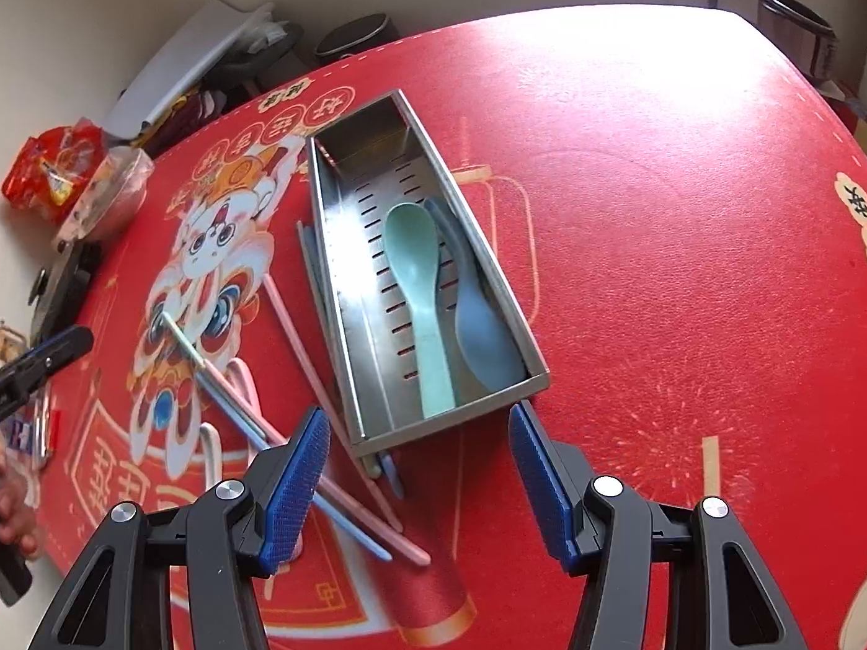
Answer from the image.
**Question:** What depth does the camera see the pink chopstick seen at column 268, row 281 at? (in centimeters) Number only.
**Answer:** 29

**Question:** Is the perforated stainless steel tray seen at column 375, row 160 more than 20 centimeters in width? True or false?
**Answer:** false

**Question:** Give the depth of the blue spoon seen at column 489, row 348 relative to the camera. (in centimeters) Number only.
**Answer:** 19

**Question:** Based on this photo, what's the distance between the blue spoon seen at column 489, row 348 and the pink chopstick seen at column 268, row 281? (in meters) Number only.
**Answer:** 0.20

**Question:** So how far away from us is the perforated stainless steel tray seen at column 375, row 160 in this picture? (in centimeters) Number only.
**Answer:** 32

